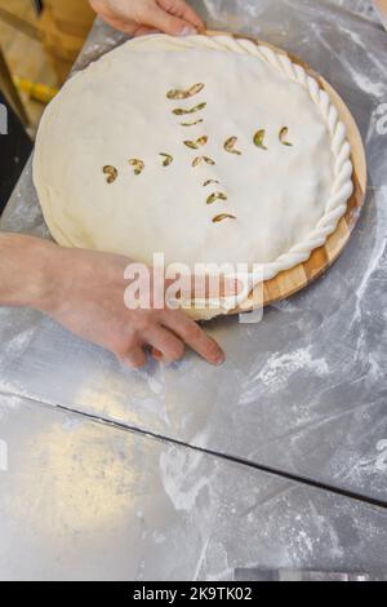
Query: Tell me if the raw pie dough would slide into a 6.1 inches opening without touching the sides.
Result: No
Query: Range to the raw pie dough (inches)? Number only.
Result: 38.5
